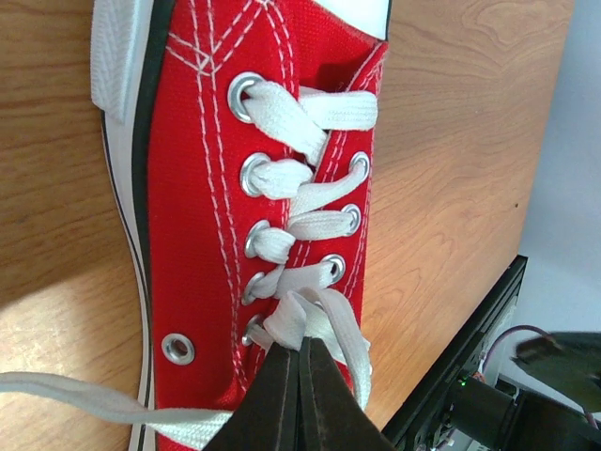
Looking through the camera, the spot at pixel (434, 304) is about 0.336 m away.
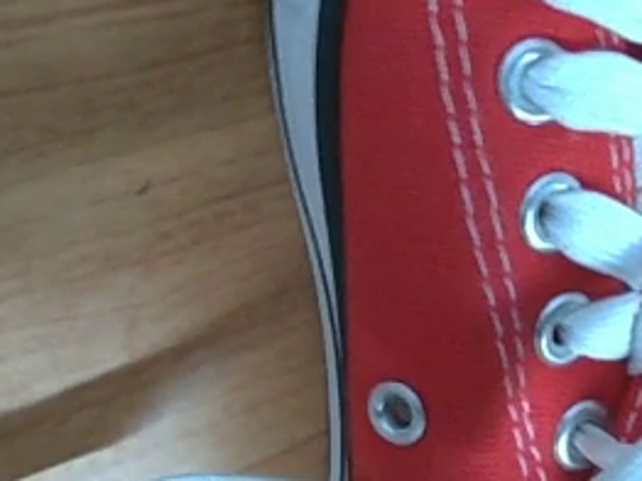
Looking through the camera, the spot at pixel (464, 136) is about 0.111 m away.
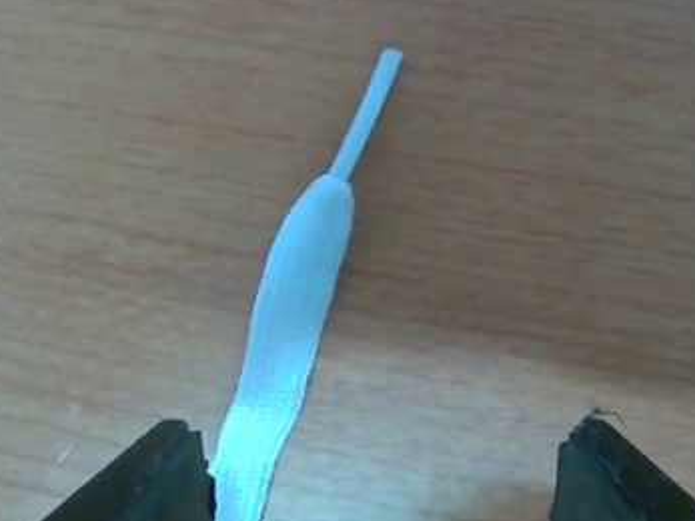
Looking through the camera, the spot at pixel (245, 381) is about 0.121 m away.
